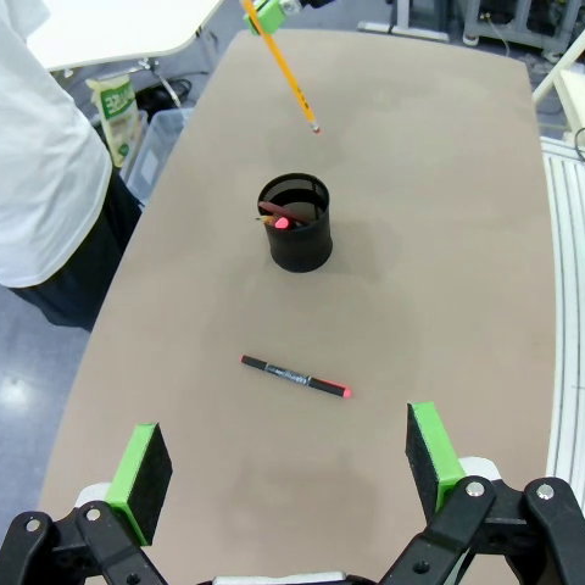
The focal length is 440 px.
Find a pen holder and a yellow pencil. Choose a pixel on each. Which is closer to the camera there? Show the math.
Pen holder: at (300, 246), depth ≈ 51.4 cm
Yellow pencil: at (255, 17), depth ≈ 31.7 cm
Depths: 31.7 < 51.4
Closer to the camera: yellow pencil
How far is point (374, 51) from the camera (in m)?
0.744
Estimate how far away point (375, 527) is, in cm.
43.2
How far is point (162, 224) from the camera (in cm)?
63.3
